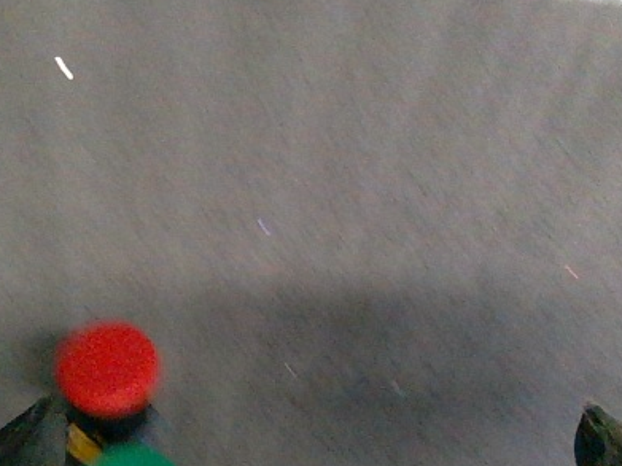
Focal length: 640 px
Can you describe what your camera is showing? I see a mostly bare grey surface with small light streaks on it, a round red object at the lower left with green and yellow parts near it, and dark gripper tips at the bottom corners.
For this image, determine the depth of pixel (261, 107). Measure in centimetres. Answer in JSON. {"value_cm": 53.2}
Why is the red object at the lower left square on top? The top of the red object is actually round, not square.
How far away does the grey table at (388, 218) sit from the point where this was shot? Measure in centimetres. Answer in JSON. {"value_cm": 45.5}
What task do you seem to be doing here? I may be moving to press or pick up one of the colored, button-like objects, though the photo doesn't make the task certain.
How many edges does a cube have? A cube has 12 edges.
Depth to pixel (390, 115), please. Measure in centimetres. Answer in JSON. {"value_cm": 55.3}
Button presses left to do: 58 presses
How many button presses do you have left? 58 presses
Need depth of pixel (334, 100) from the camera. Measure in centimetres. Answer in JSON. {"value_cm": 55.5}
